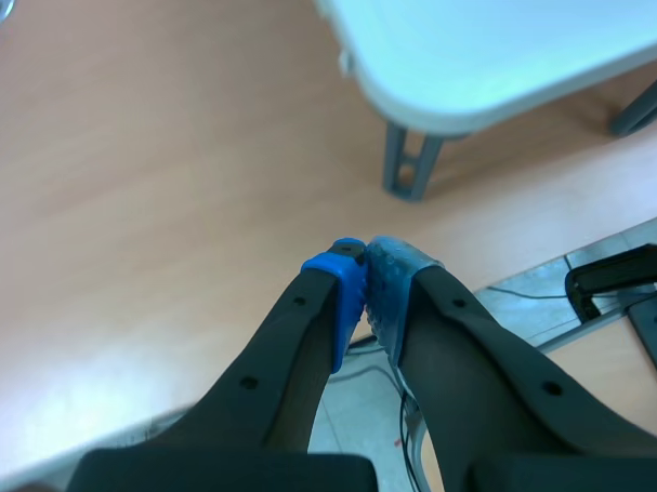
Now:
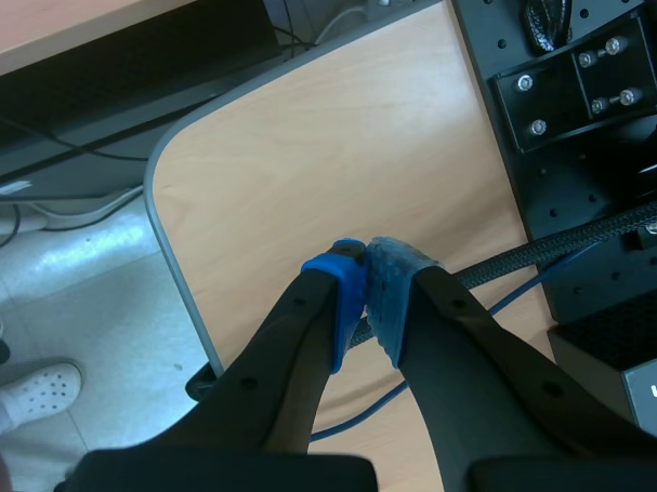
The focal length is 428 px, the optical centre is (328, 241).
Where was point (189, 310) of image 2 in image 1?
out of view
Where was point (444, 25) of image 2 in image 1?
[625, 335]
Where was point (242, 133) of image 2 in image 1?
hidden
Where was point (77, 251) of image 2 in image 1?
hidden
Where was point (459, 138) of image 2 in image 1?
[649, 421]
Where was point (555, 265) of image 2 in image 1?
out of view
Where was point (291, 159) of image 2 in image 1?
hidden
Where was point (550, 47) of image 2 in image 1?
out of view
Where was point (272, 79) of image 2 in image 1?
hidden
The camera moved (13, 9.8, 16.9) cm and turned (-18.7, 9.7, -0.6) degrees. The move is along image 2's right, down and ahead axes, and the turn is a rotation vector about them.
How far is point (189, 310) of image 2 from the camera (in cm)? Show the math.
Same point in image 1: out of view, so can't triangulate
Depth by eye ≈ 29.2 cm
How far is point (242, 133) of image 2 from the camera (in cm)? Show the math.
Same point in image 1: hidden, so can't triangulate
Depth by eye ≈ 27.9 cm
